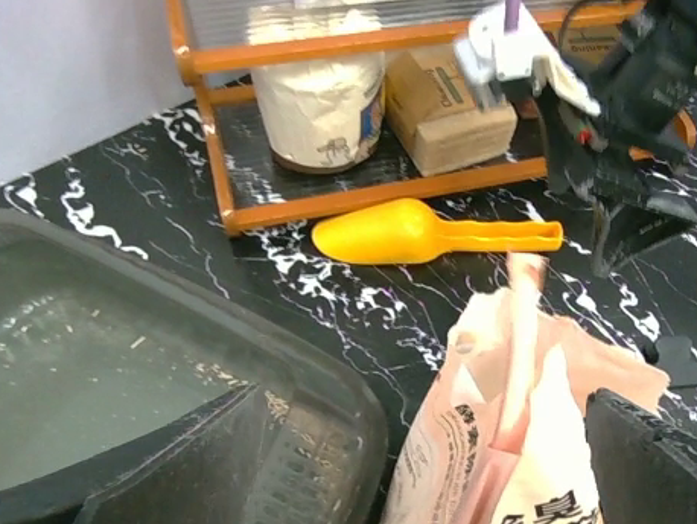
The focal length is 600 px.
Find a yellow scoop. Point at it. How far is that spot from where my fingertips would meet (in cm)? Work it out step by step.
Where the fingertips would meet: pixel (422, 402), depth ≈ 14.9 cm
Yellow scoop: pixel (399, 232), depth ≈ 52.9 cm
Forward = object depth - fingertip depth = 52.9 - 14.9 = 38.0 cm
Right of the fingertips ≈ -2.5 cm
Down from the fingertips ≈ -10.2 cm
Straight-line distance = √(forward² + right² + down²) = √(38.0² + (-2.5)² + (-10.2)²) = 39.4 cm
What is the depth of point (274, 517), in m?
0.355
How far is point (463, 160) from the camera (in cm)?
58.5
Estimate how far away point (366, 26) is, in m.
0.493
